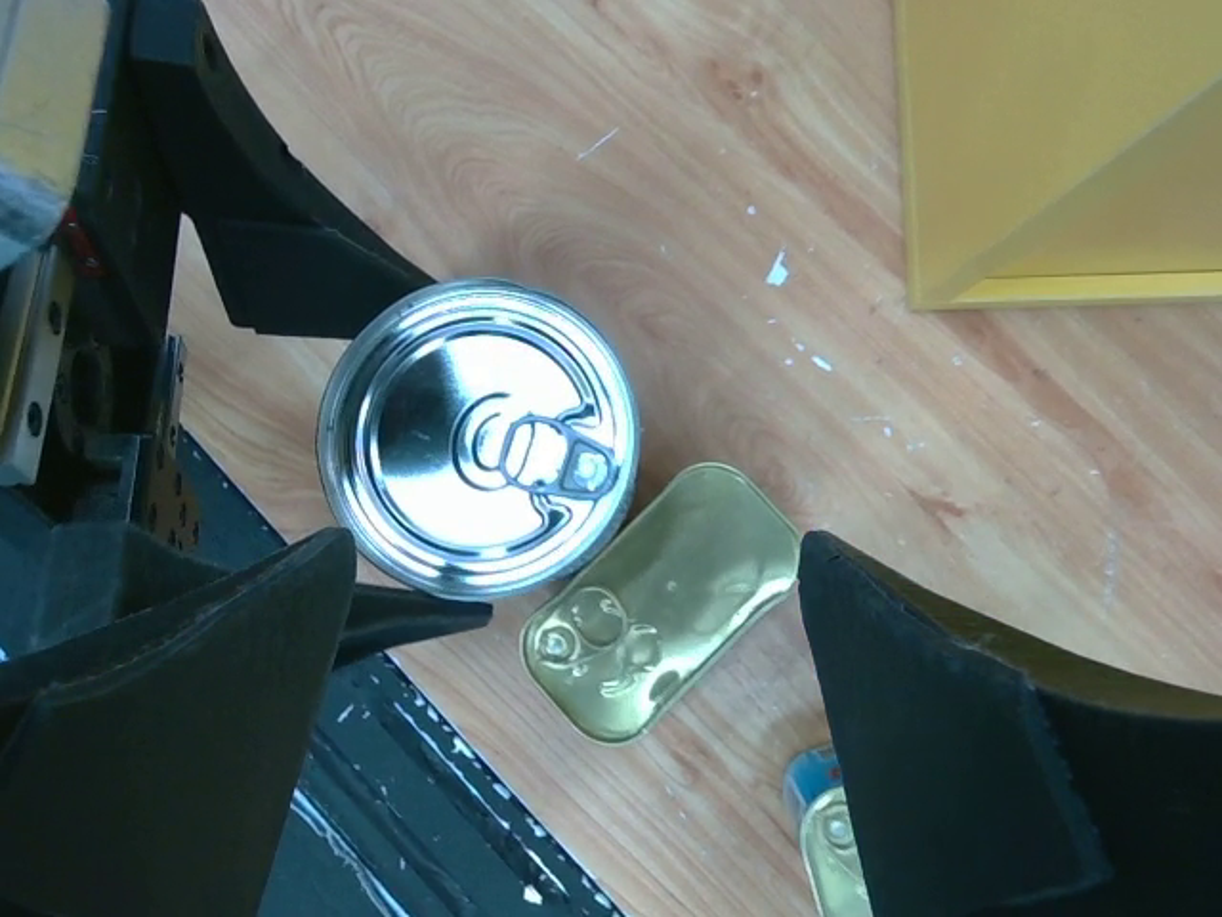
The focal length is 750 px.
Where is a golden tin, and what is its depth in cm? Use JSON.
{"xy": [707, 558], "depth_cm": 25.2}
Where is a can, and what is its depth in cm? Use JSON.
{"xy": [482, 430], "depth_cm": 19.7}
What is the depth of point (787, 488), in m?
0.30
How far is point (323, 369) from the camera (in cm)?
31.6
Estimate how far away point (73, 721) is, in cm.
7.3
